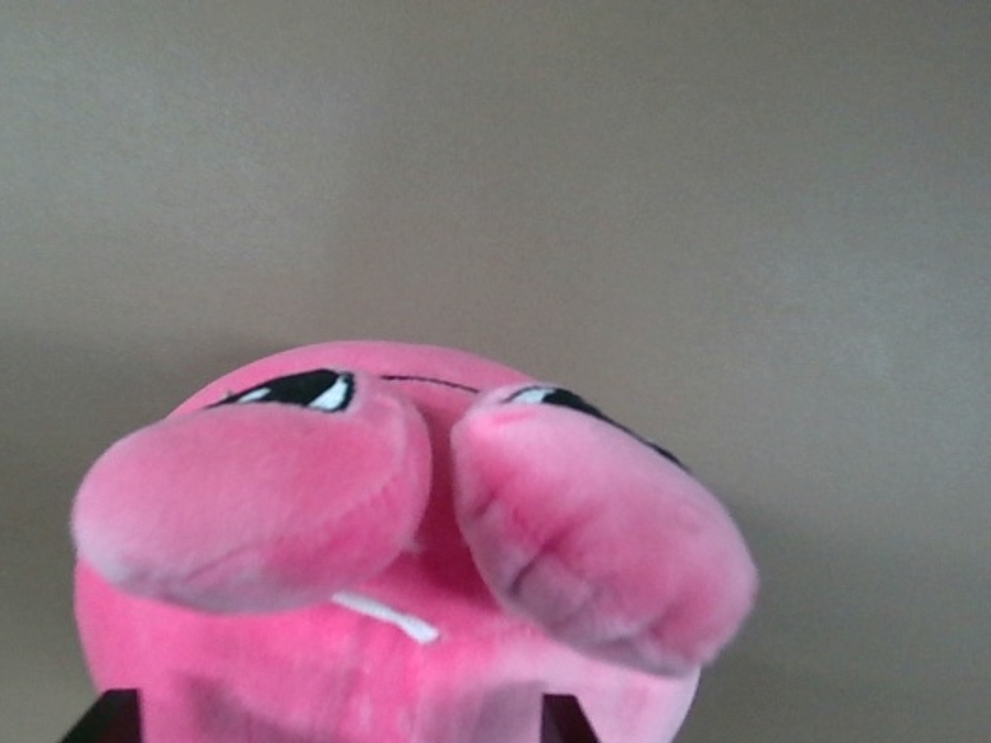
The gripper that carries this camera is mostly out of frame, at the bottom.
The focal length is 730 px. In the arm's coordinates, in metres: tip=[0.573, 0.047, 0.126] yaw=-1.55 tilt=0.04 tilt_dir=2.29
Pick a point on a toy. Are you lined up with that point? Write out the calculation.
Toy: at (411, 504)
Going straight down, the gripper lands at: (348, 715)
Offset right in the picture ≈ 0.015 m
Offset up in the picture ≈ 0.059 m
Picture right, in the arm's axes = (cos(yaw), sin(yaw)) = (cos(-1.55), sin(-1.55)) = (0.021, -1.000)
Picture up, in the arm's axes = (-sin(yaw), cos(yaw)) = (1.000, 0.021)
Move = offset right * picture right + offset up * picture up = 0.015 * (0.021, -1.000) + 0.059 * (1.000, 0.021) = (0.059, -0.014) m
Goal = tip + move = (0.573, 0.047) + (0.059, -0.014) = (0.632, 0.033) m
Distance to move = sqrt(0.059^2 + (-0.014)^2) = 0.061 m
Lined up (within 0.02 m)? 0.061 >= 0.02, so no
